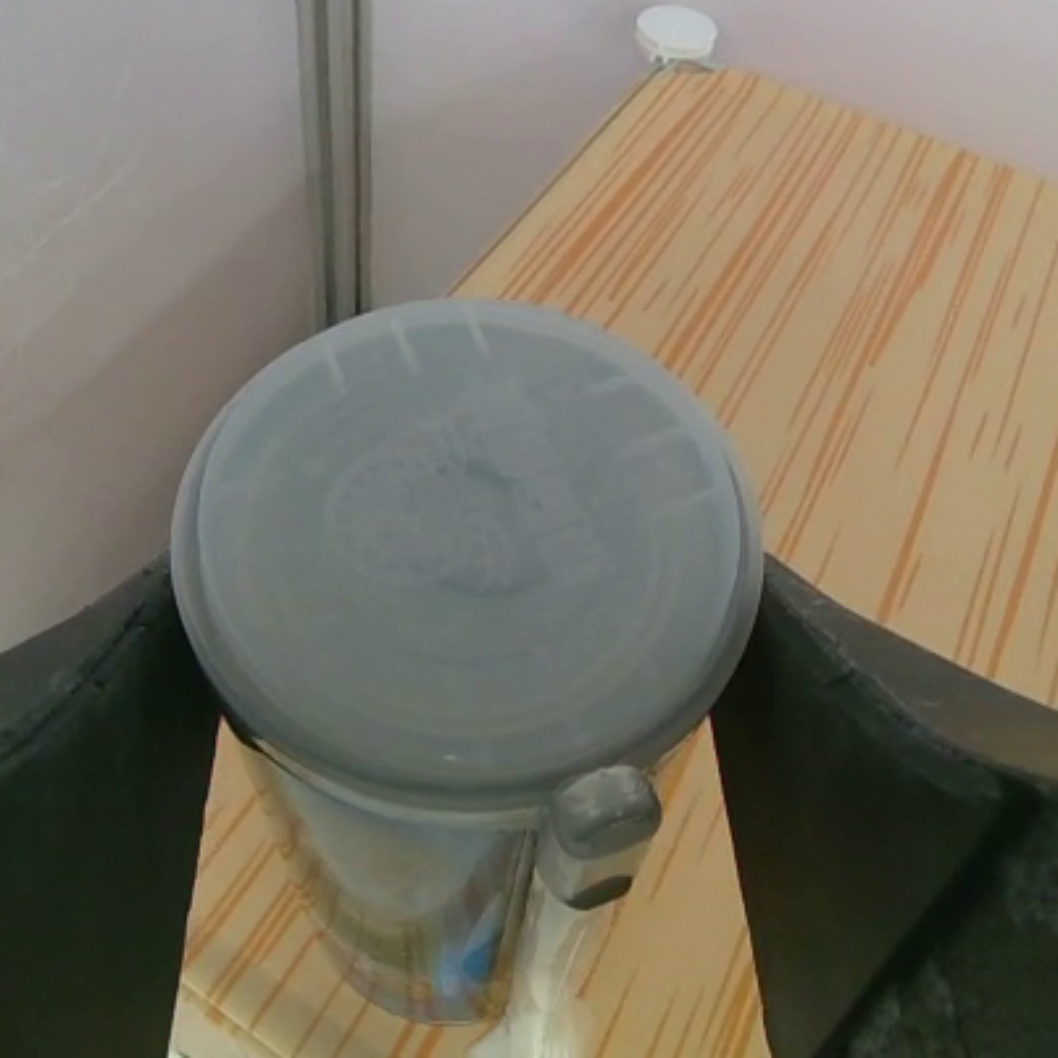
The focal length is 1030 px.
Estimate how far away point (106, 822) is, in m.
0.093
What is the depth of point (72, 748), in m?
0.086
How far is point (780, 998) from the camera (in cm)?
10.8
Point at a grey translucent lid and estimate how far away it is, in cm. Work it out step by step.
Pixel: (464, 538)
Edge pixels: (172, 555), (759, 555)
Span in pixels = 759 − 172 = 587 px
True span ≈ 6.3 cm
Distance from the camera = focal length × true span ÷ span in pixels = 1030 × 6.3 ÷ 587 = 11.1 cm
